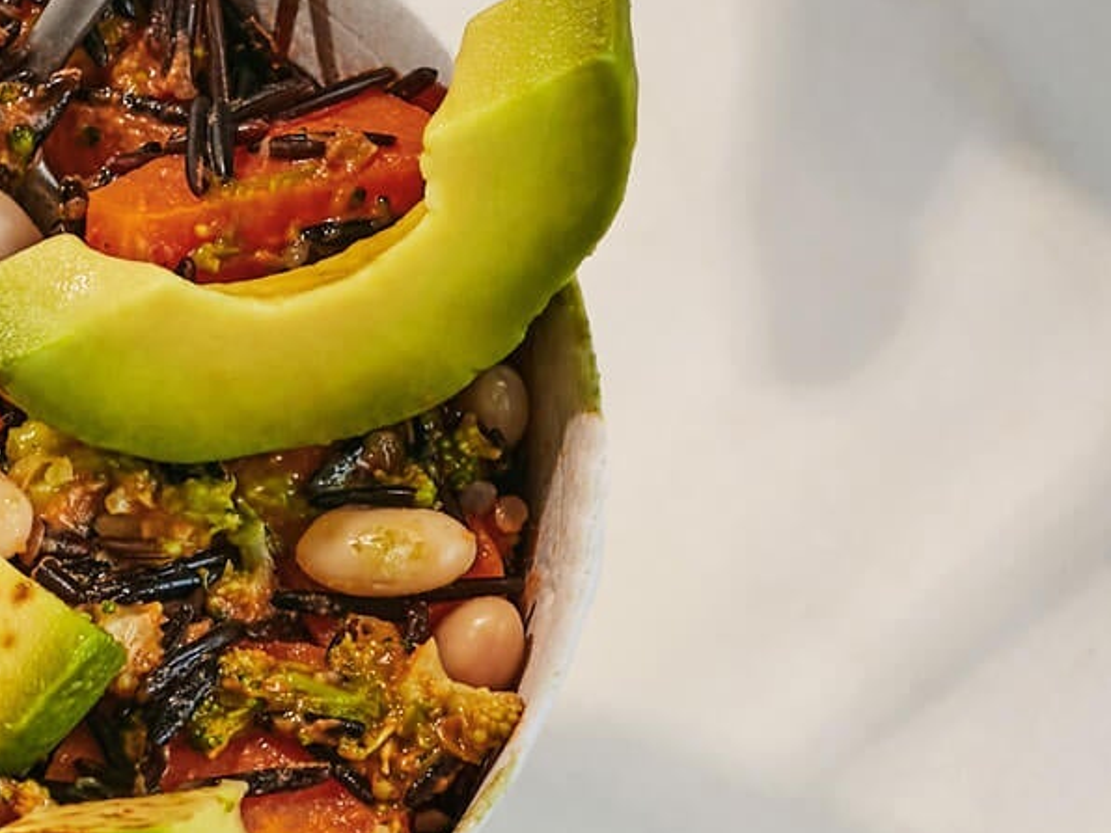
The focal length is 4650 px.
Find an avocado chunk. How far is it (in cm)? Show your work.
Location: (360, 300)
Opposite edges: (43, 420), (634, 116)
Size in the image = √((634 − 43)² + (420 − 116)²) = 665 px
Physical size ≈ 5.6 cm
Distance from the camera = focal length × physical size ÷ size in the image = 4650 × 5.6 ÷ 665 = 39.2 cm
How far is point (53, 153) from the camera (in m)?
0.425
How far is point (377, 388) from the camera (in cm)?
39.5
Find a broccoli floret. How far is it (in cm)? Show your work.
Location: (360, 707)
Opposite edges: (215, 684), (509, 731)
Size in the image = √((509 − 215)² + (731 − 684)²) = 298 px
Physical size ≈ 2.5 cm
Distance from the camera = focal length × physical size ÷ size in the image = 4650 × 2.5 ÷ 298 = 39.0 cm
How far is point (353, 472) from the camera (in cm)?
40.3
